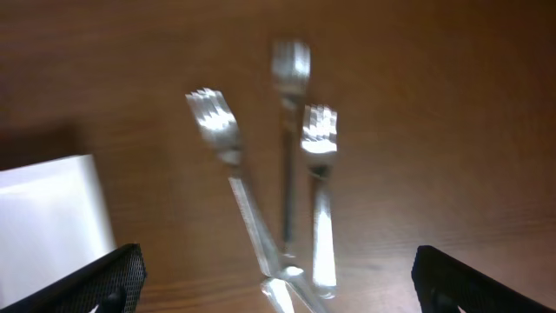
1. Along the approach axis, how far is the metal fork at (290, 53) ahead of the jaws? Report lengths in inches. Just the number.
8.4
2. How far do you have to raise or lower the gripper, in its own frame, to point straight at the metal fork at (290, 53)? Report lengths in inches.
1.9 up
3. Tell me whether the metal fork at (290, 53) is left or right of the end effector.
right
